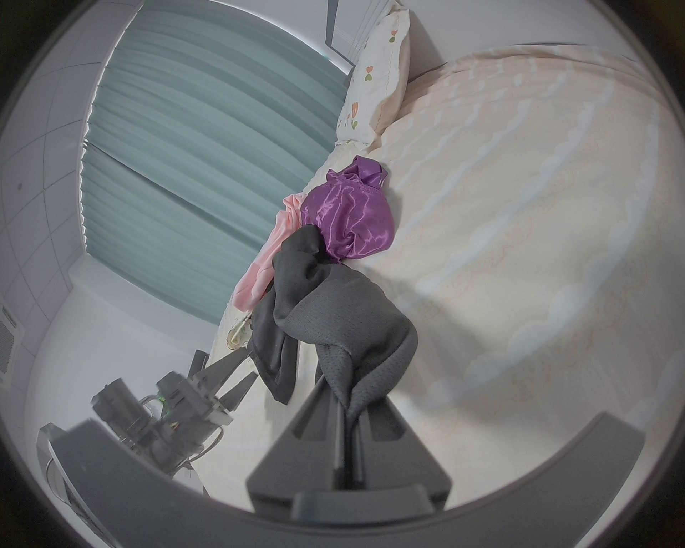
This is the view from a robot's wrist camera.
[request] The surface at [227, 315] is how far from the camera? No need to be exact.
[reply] The depth is 50 in.
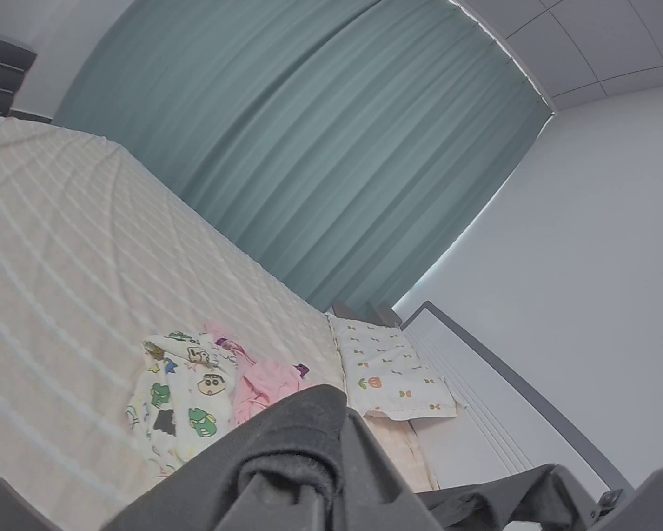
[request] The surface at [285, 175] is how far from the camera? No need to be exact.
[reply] The depth is 59 in.
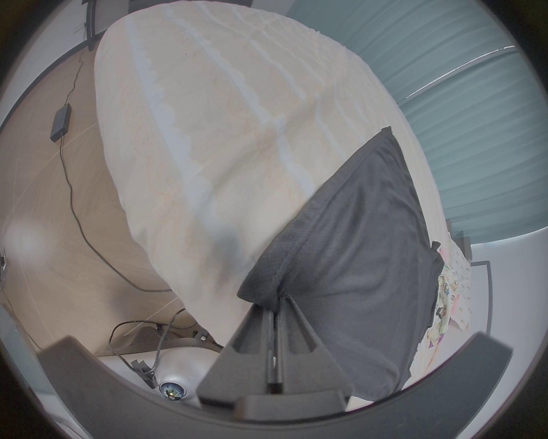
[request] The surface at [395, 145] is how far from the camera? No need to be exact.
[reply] The depth is 9 in.
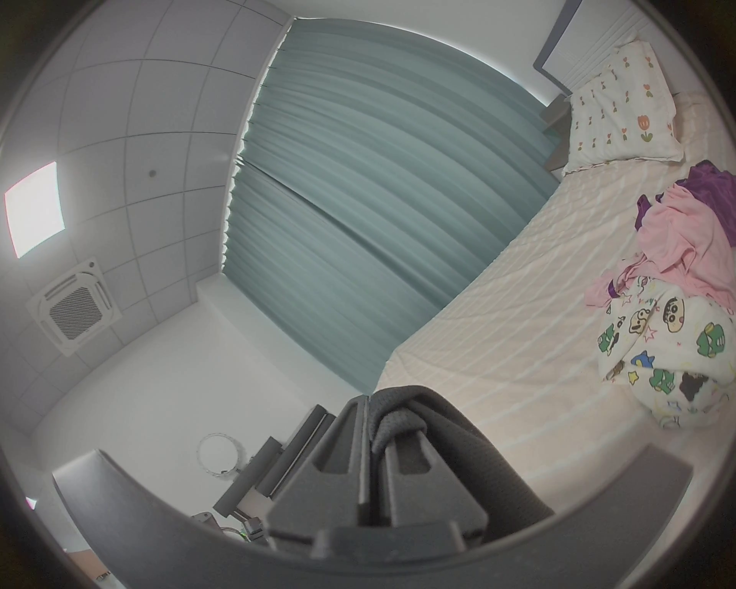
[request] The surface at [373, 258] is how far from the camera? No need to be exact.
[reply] The depth is 63 in.
